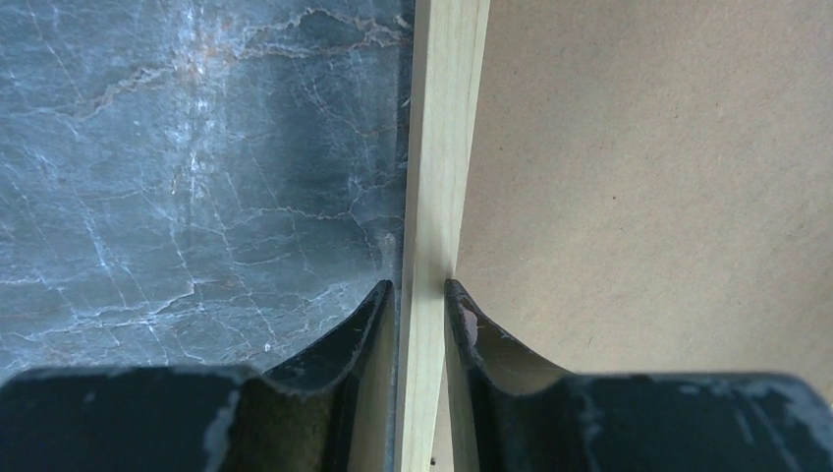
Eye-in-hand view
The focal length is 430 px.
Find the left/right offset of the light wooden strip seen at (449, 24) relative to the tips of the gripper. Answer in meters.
0.009 m to the right

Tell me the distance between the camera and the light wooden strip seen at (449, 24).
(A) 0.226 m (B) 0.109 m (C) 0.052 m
(B) 0.109 m

